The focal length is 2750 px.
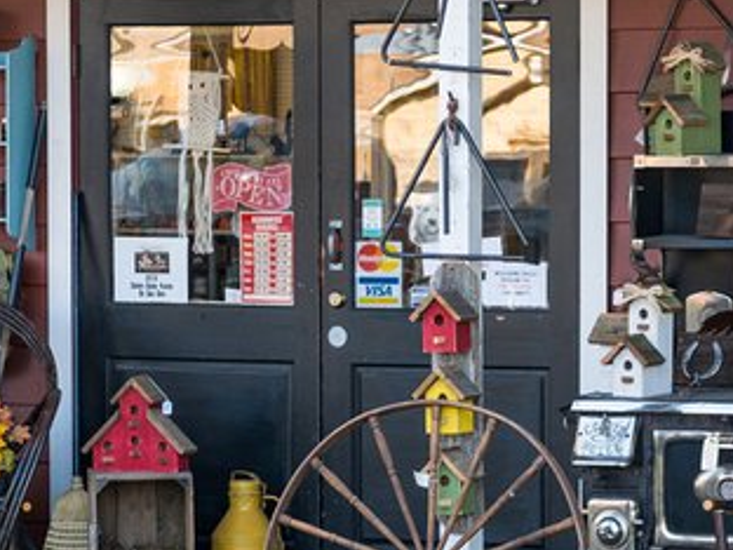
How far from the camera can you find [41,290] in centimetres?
1057

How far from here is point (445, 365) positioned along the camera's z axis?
806 cm

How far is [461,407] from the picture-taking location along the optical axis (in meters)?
7.85

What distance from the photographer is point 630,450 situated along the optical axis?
28.7 ft

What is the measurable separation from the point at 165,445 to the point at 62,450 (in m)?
0.72

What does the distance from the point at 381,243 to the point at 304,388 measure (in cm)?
64

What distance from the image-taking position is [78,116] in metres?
10.5

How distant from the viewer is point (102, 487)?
33.0 feet

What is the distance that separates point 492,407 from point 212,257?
1281 mm

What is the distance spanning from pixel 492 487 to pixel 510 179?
1.11 meters

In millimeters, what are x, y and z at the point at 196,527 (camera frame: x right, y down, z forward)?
(-639, 948, 10333)

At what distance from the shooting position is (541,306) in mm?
9829

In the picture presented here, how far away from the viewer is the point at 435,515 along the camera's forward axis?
795cm

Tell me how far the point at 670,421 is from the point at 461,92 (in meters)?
1.35

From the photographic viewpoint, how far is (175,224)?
10.4 m

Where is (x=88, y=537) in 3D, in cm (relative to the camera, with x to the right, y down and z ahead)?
(-102, 96, 1012)

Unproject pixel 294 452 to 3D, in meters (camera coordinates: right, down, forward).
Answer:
(-0.27, 0.66, 10.20)

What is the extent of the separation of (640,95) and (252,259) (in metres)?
1.66
